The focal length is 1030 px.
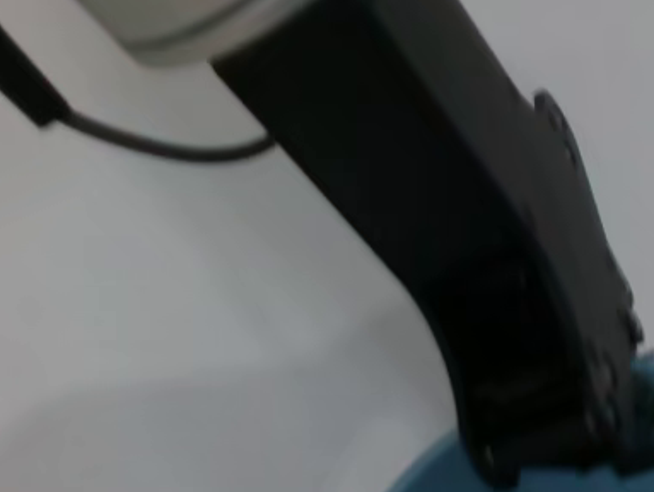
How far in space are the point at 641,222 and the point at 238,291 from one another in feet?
0.551

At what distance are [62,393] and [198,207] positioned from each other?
0.099m

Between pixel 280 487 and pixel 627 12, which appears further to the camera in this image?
pixel 627 12

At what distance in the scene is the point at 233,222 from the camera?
43.6 cm

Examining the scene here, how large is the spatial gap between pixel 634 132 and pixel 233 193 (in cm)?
18.1

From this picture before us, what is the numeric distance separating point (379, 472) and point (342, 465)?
1.3 cm

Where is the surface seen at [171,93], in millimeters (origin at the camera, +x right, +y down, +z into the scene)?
(-72, -71, 493)

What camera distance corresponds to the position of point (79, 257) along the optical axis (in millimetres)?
430

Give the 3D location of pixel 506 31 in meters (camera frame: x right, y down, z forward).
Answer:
(0.089, -0.107, 0.510)

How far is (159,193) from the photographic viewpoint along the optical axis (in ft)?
1.478

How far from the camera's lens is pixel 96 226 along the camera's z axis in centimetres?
44.0

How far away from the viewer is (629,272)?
15.95 inches

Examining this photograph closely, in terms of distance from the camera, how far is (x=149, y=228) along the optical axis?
1.435 ft

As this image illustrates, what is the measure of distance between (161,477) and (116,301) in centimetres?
8.2

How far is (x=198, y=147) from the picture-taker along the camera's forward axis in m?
0.467

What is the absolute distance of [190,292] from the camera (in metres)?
0.413

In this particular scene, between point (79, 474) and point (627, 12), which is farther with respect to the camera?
point (627, 12)

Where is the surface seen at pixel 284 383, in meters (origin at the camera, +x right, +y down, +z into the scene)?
(-0.015, 0.050, 0.381)

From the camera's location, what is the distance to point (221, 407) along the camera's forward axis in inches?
14.83

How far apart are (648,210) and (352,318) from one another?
0.135 meters
